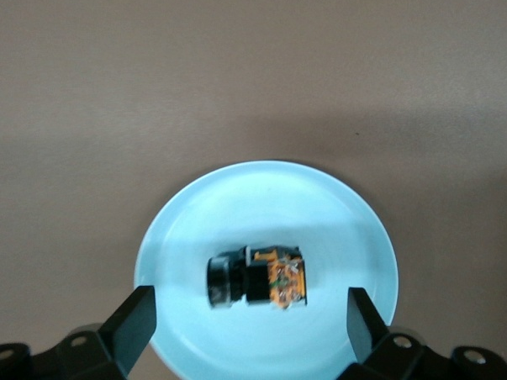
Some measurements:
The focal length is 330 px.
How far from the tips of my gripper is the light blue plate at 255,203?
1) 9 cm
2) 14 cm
1
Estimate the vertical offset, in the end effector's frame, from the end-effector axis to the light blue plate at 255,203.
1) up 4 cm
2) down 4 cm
1
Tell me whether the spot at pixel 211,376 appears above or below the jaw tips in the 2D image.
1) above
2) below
2
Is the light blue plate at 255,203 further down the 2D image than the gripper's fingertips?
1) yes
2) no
2
